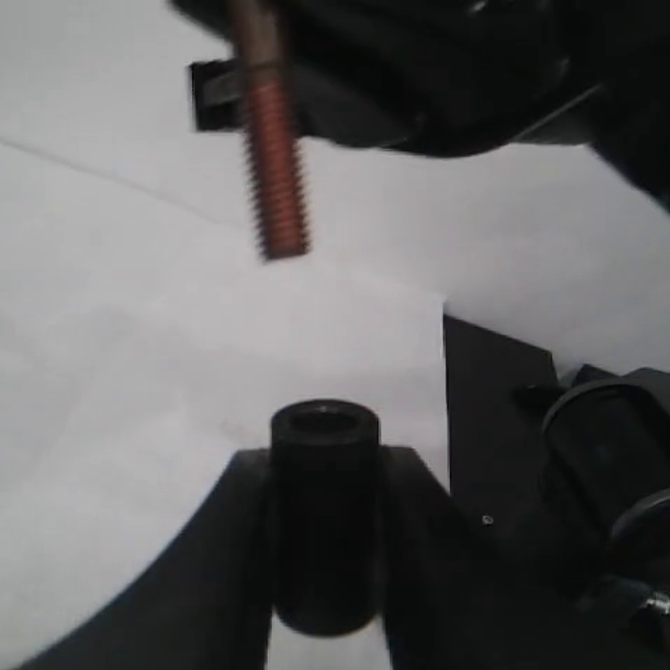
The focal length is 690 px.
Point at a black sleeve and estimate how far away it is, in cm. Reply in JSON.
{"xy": [327, 512], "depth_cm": 10.1}
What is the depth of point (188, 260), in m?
0.721
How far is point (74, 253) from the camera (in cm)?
67.1
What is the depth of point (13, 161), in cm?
72.1
